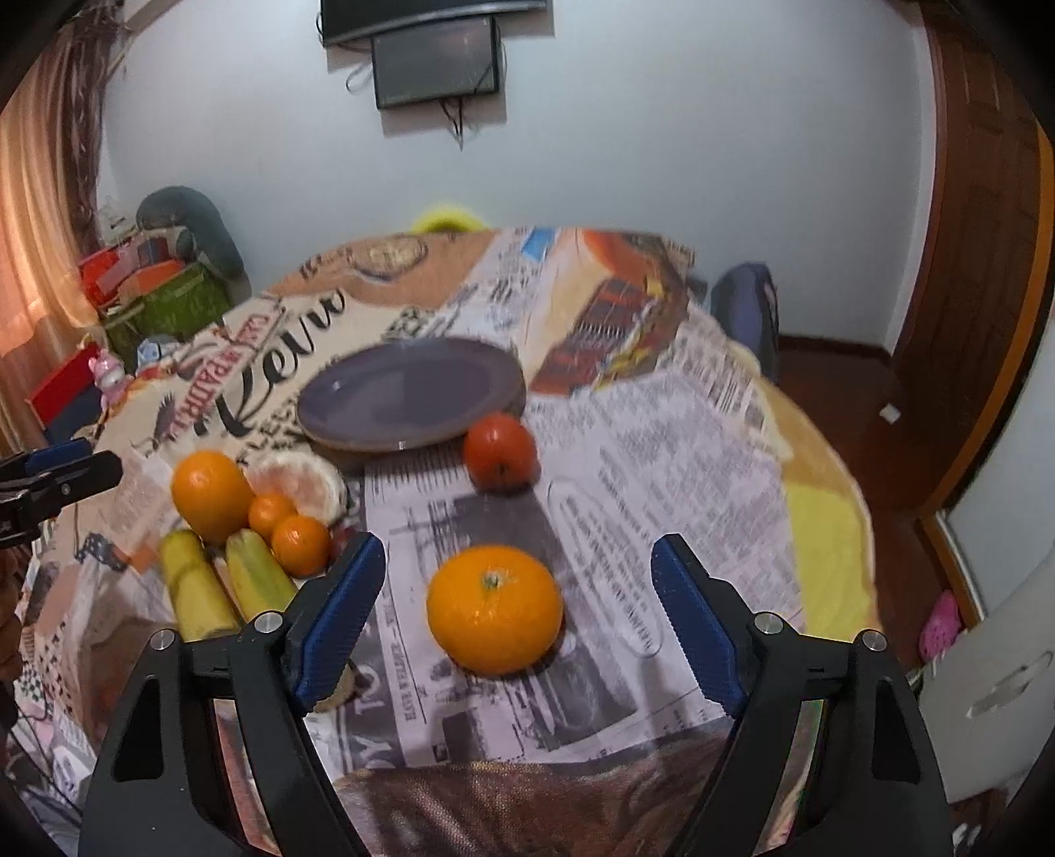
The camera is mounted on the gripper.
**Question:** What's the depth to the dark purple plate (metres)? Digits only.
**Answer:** 0.35

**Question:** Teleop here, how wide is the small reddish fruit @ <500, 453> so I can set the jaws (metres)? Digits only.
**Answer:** 0.05

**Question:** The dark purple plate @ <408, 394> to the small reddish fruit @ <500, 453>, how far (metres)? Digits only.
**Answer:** 0.14

